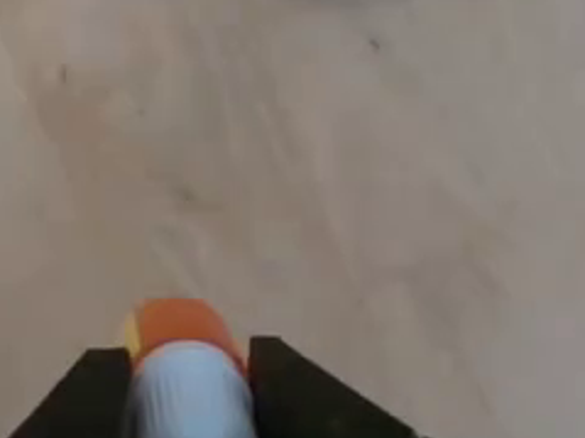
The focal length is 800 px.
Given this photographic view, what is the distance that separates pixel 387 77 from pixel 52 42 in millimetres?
70

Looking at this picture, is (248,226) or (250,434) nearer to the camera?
(250,434)

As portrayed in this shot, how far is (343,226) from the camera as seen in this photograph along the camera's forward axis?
17.2 centimetres

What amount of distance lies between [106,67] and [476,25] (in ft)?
0.245

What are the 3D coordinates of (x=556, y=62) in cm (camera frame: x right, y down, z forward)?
(5.0, -3.1, 17.2)

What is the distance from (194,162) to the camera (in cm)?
16.8

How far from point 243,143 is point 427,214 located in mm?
40

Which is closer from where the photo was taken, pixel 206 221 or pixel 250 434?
pixel 250 434

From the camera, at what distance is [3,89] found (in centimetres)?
16.4

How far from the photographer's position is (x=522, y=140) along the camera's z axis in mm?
173

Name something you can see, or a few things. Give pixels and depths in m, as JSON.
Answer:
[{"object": "tiny dropper bottle", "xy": [177, 412], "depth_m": 0.086}]

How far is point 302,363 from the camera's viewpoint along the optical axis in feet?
0.322

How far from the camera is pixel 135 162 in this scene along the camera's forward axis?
168 millimetres

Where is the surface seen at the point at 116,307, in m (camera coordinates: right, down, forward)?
(-0.039, 0.020, 0.171)

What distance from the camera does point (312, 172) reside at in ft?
0.559

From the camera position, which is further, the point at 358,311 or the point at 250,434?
the point at 358,311

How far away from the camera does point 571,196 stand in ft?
0.573
